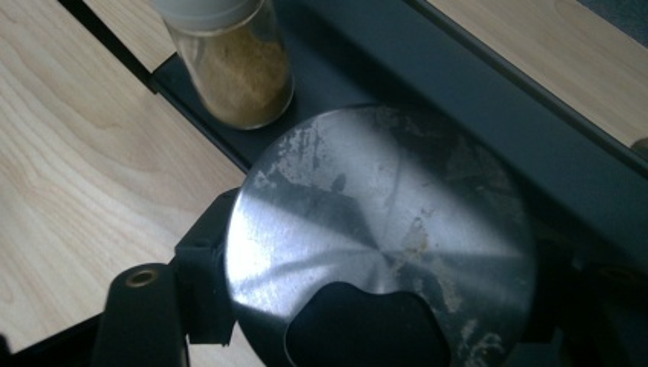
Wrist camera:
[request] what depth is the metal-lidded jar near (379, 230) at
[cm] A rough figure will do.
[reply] about 7 centimetres
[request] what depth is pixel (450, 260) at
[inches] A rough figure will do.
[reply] about 3 inches
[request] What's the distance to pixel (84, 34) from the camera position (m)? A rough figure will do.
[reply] about 0.31 metres
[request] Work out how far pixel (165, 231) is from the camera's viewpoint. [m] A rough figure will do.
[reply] about 0.26 metres
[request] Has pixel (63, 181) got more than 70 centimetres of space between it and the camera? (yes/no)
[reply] no
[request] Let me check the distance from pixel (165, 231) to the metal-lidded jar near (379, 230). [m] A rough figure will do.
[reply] about 0.24 metres
